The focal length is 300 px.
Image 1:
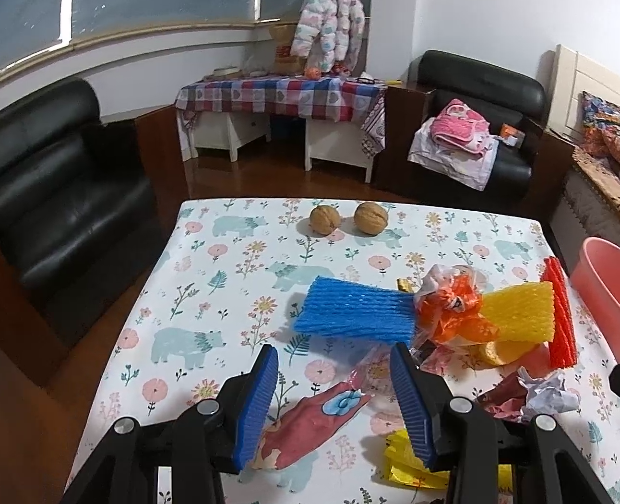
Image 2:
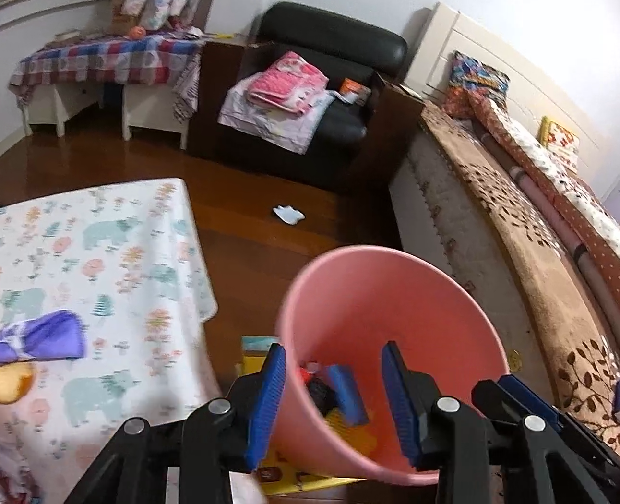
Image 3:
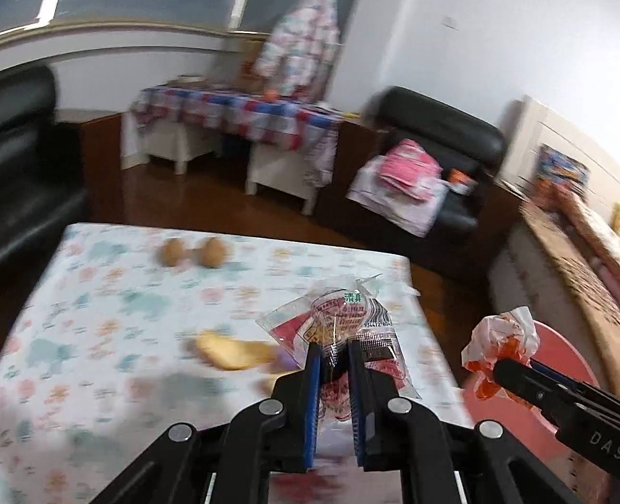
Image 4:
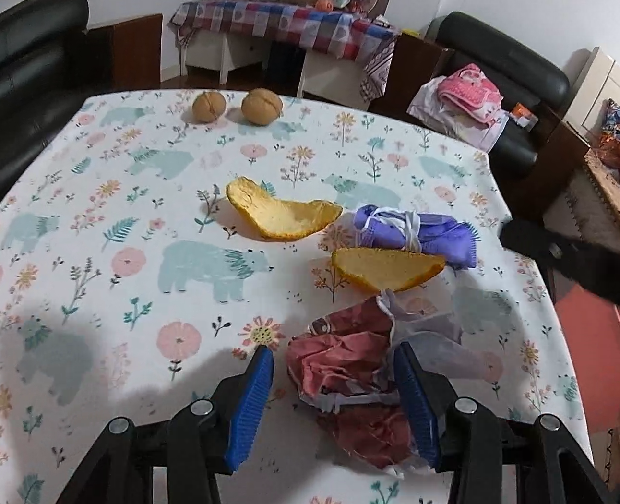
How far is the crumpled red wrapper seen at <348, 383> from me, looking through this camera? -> 10.5 centimeters
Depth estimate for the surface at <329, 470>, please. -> 10.4 centimeters
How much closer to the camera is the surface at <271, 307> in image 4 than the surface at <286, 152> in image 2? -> 102.6 centimeters
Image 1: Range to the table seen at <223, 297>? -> 26.5 centimeters
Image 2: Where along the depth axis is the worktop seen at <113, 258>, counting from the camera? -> 23.6 centimeters
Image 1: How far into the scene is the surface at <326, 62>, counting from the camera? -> 138.8 centimeters
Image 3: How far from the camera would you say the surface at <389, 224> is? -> 134.2 centimeters
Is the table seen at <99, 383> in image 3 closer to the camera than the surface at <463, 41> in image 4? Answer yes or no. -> Yes
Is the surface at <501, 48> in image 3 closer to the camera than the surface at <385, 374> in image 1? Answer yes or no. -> No
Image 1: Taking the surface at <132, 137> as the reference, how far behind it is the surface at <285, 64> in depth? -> 74.7 centimeters
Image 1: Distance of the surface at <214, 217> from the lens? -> 36.3 centimeters
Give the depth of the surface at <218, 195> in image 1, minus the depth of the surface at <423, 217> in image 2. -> 56.9 centimeters
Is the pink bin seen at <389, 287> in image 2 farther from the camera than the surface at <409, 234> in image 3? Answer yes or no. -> No
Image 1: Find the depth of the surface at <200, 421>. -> 6.7 centimeters
